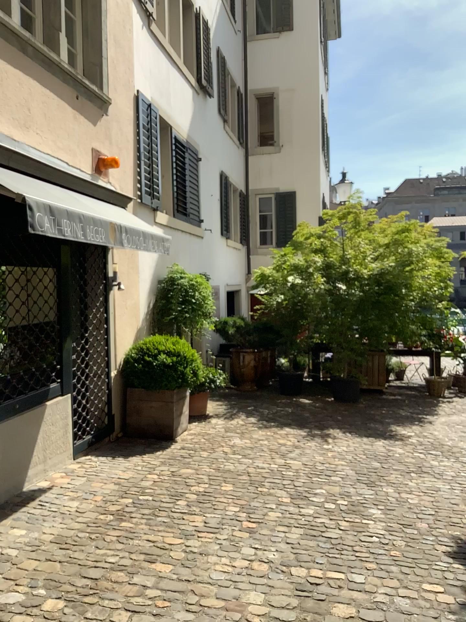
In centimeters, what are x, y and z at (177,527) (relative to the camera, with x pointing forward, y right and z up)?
(345, -38, -144)

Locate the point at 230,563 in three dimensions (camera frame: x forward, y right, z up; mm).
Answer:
(2992, -20, -1463)

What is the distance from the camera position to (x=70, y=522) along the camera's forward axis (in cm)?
351

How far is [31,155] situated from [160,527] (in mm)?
2915

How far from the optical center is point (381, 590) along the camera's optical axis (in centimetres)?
276

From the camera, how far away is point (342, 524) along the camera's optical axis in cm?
361

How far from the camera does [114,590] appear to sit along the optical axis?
2676mm

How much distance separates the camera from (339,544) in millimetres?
3305

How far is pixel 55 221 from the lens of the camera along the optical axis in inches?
132

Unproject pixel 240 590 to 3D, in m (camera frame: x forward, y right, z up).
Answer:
(2.71, 0.03, -1.46)

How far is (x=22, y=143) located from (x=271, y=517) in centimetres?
335

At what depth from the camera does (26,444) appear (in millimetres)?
4168

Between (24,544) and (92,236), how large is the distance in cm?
212

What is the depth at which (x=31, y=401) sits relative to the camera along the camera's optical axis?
432cm

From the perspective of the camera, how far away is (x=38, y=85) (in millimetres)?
4348
